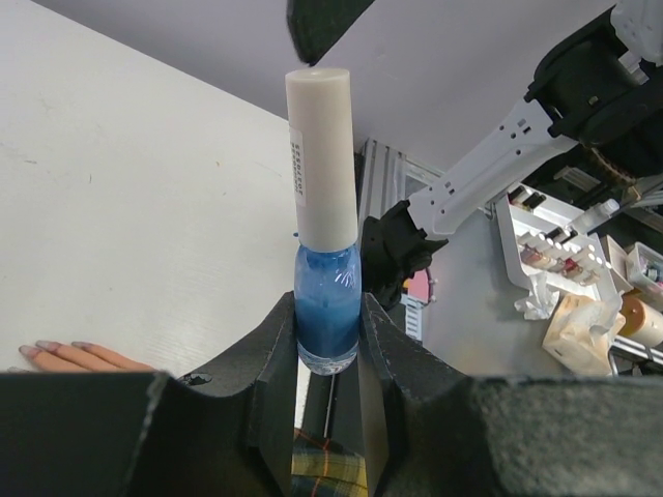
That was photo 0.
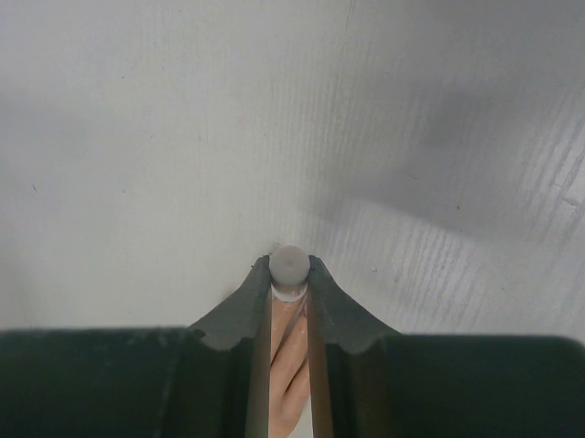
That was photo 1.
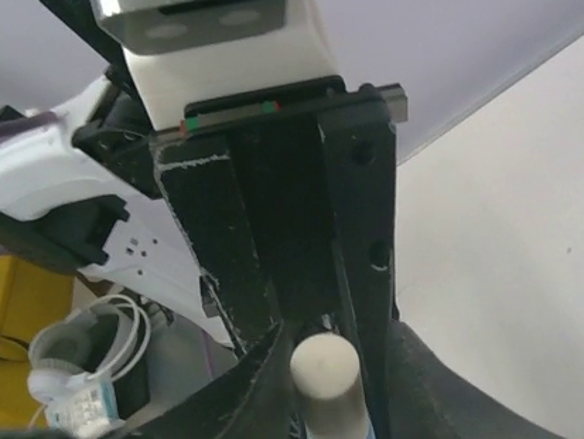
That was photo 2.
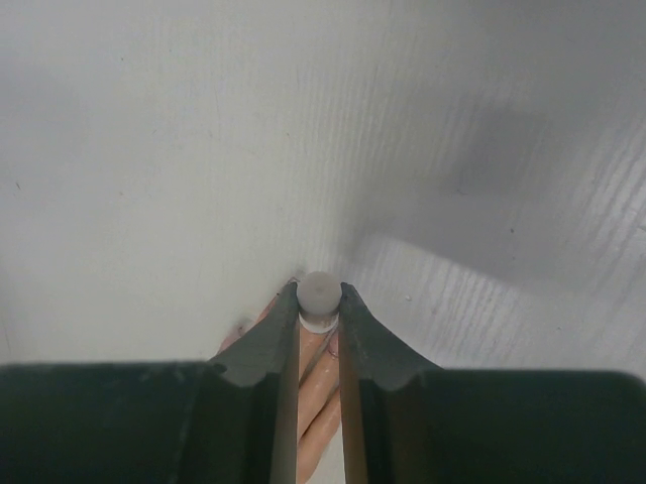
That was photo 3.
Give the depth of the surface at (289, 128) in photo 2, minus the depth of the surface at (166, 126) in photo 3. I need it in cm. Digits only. -5.1
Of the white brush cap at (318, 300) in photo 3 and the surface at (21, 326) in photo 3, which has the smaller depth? white brush cap at (318, 300) in photo 3
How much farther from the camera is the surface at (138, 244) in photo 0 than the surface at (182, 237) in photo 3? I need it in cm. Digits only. 26.8
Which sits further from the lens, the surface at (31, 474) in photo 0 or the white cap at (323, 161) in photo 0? white cap at (323, 161) in photo 0
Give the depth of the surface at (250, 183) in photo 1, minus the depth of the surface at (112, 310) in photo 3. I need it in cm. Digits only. -9.9
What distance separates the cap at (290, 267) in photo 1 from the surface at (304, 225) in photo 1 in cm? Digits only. 7.6
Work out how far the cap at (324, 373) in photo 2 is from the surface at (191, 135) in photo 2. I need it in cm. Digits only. 8.2
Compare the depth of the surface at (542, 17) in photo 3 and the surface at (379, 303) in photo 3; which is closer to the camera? surface at (542, 17) in photo 3
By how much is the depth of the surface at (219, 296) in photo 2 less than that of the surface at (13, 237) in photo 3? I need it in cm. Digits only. 18.4
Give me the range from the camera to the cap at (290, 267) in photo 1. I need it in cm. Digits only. 12.8
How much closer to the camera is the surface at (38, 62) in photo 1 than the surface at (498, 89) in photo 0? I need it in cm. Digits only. 44.3
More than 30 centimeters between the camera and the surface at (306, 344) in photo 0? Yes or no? No.
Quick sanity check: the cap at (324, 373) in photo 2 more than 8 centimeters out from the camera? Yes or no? Yes.
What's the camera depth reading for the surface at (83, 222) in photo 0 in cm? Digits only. 49.3
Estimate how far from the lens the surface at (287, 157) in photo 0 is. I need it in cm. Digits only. 70.3
